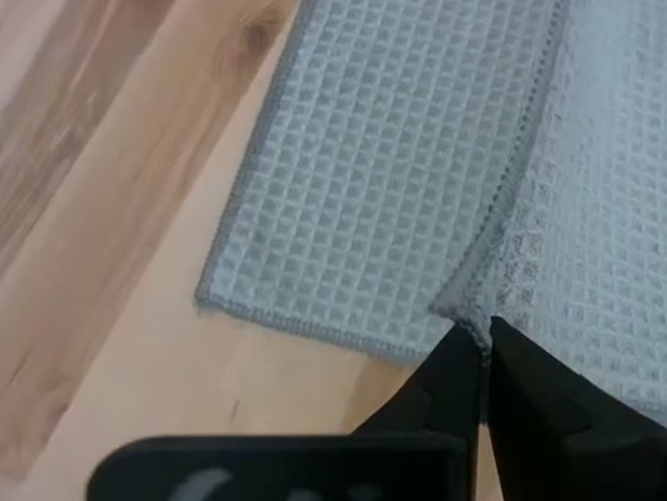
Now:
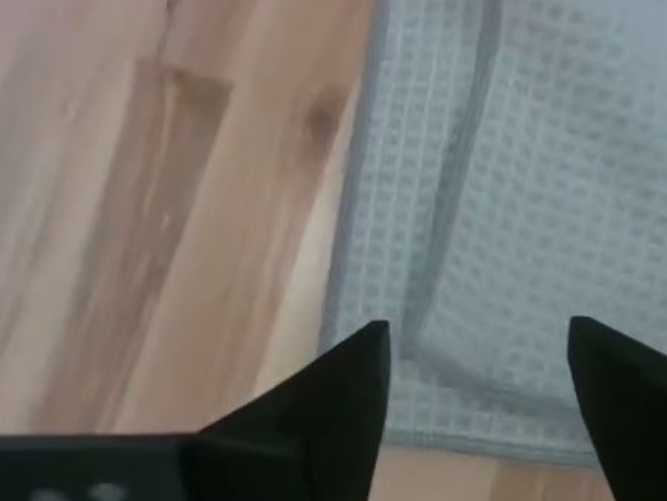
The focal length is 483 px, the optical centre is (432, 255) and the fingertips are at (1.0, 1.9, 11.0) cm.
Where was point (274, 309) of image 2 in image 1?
[181, 196]
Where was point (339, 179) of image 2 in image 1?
[264, 88]
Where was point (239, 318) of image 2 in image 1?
[146, 199]
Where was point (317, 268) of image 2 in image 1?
[228, 167]
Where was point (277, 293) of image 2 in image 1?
[186, 182]
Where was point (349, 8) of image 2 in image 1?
out of view
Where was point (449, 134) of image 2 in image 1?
[368, 63]
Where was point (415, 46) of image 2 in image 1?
out of view
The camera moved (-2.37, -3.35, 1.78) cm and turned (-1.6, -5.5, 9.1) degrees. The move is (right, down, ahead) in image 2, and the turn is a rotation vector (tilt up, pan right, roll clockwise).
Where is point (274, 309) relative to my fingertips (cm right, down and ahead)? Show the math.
Match in image 1: (181, 196)
Lens distortion: small
Without the rotation = (181, 196) rotated by (1.6, 5.5, -9.1) degrees = (230, 220)
Disparity in y = 220 - 309 = -89 px
Pixels from centre = 220 - 255 = -35 px
Depth = (focal length · move down - pixels from centre · move ahead) / disparity = (483 · (-3.35) - (-35) · 1.78) / (-89) = (-1618.05 - (-62.3)) / (-89) = -1555.75 / (-89) = 17.5 cm
Right of the camera = (x - centre x) · depth / focal length = (274 - 432) · 17.5 / 483 = -5.7 cm
Down from the camera = (y - centre y) · depth / focal length = (309 - 255) · 17.5 / 483 = 2.0 cm
From the fingertips = (right, down, depth) - fingertips = (-5.7, 2.0, 17.5) - (1.0, 1.9, 11.0) = (-6.7, 0.1, 6.5) cm
Between the fingers? no
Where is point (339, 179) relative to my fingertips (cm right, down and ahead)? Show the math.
Match in image 1: (264, 88)
Lens distortion: small
Without the rotation = (264, 88) rotated by (1.6, 5.5, -9.1) degrees = (288, 103)
Disparity in y = 103 - 179 = -76 px
Pixels from centre = 103 - 255 = -152 px
Depth = (focal length · move down - pixels from centre · move ahead) / disparity = (483 · (-3.35) - (-152) · 1.78) / (-76) = (-1618.05 - (-270.56)) / (-76) = -1347.49 / (-76) = 17.7 cm
Right of the camera = (x - centre x) · depth / focal length = (339 - 432) · 17.7 / 483 = -3.4 cm
Down from the camera = (y - centre y) · depth / focal length = (179 - 255) · 17.7 / 483 = -2.8 cm
From the fingertips = (right, down, depth) - fingertips = (-3.4, -2.8, 17.7) - (1.0, 1.9, 11.0) = (-4.4, -4.7, 6.7) cm
Between the fingers? no
